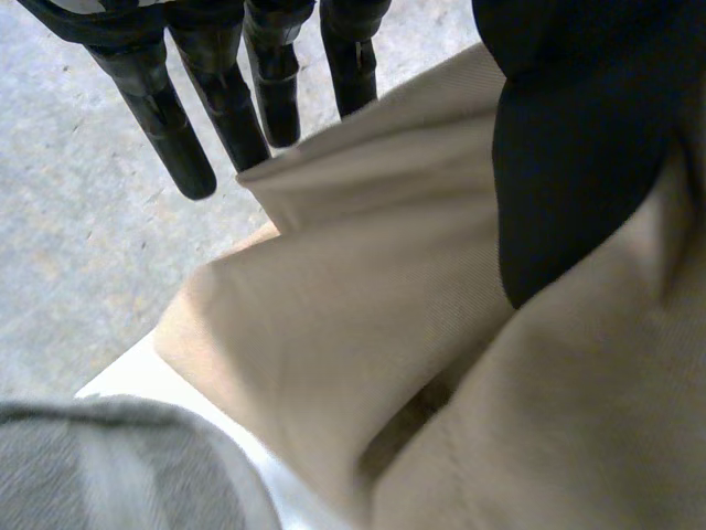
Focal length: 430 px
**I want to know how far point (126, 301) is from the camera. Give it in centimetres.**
60.6 centimetres

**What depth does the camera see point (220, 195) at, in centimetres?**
63.9 centimetres

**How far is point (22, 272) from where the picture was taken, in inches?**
21.0 inches

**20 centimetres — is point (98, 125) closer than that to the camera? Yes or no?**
no

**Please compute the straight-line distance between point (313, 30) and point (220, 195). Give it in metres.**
0.291 metres

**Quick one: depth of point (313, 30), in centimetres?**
65.7 centimetres

